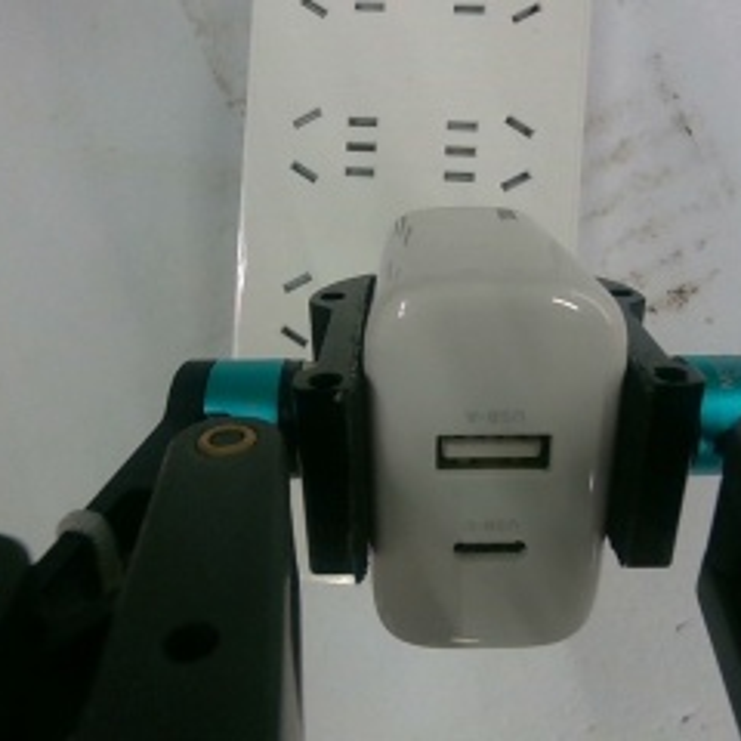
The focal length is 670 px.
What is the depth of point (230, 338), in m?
0.20
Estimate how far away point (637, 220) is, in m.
0.20
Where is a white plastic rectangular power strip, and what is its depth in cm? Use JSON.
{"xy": [418, 94], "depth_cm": 16.8}
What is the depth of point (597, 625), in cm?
20.0
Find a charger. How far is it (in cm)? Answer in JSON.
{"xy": [495, 325], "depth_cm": 8.2}
